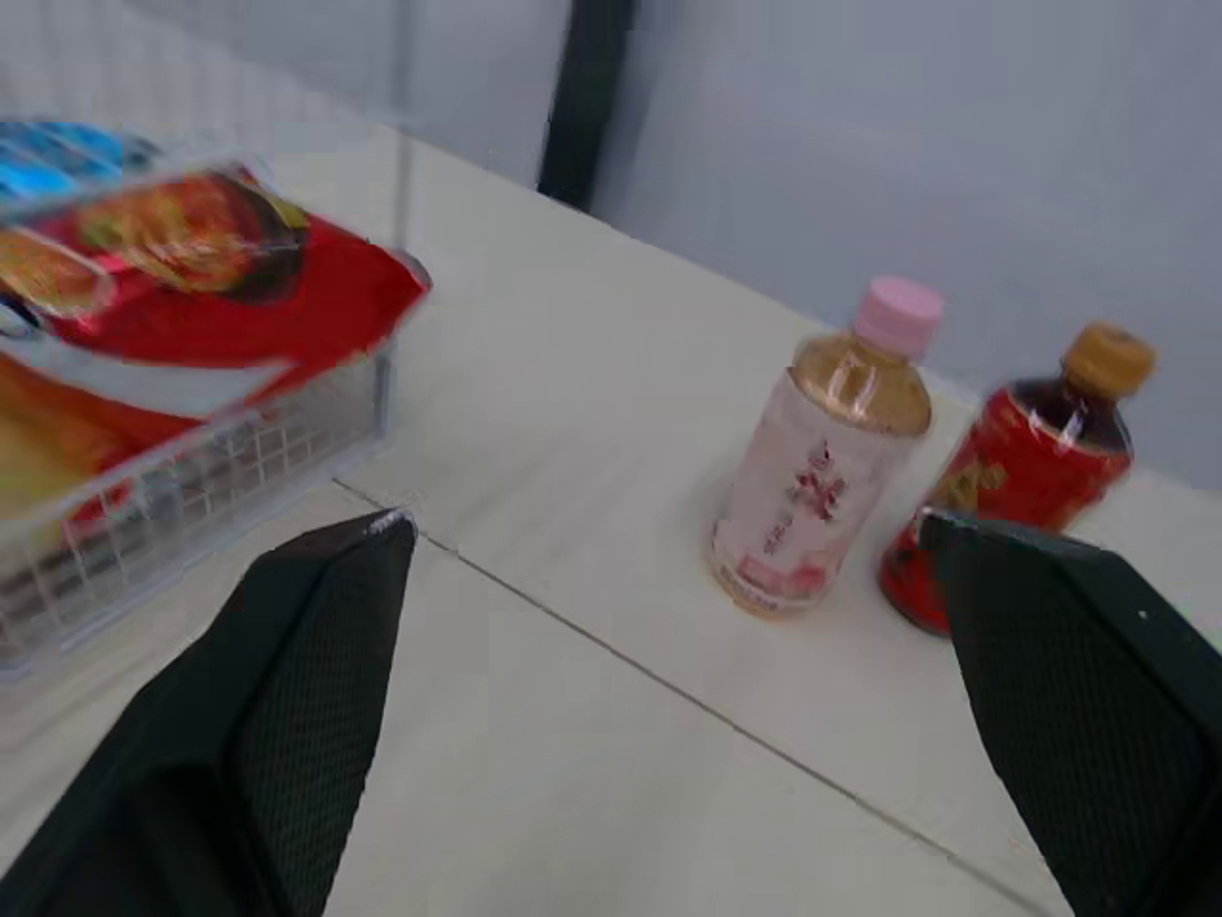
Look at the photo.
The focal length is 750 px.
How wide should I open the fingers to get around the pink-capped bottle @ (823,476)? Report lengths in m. Approx. 0.058 m
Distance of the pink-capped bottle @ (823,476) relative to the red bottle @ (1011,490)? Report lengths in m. Approx. 0.085 m
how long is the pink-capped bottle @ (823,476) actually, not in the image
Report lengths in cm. Approx. 16.1 cm
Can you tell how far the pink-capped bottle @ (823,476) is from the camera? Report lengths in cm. Approx. 29.4 cm
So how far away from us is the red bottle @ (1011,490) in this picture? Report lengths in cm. Approx. 31.0 cm
